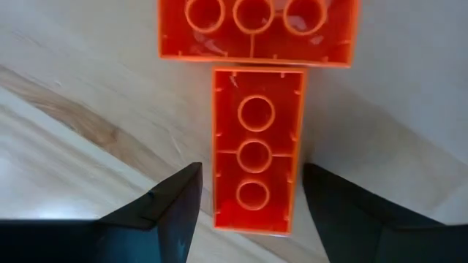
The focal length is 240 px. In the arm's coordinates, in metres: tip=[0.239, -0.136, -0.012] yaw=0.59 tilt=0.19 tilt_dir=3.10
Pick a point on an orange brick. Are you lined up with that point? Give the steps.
Orange brick: pixel (257, 149)
Where the gripper would land: (257, 174)
Offset right in the image ≈ 0.000 m
Offset up in the image ≈ 0.017 m
Image right, in the arm's axes = (cos(yaw), sin(yaw)) = (cos(0.59), sin(0.59)) = (0.831, 0.556)
Image up, in the arm's axes = (-sin(yaw), cos(yaw)) = (-0.556, 0.831)
Move = offset right × image right + offset up × image up = 0.000 × (0.831, 0.556) + 0.017 × (-0.556, 0.831) = (-0.009, 0.014) m
Goal = tip + move = (0.239, -0.136) + (-0.009, 0.014) = (0.230, -0.122) m
Distance to move = √((-0.009)² + 0.014²) = 0.017 m
Lined up (within 0.02 m)? 0.017 < 0.02, so yes
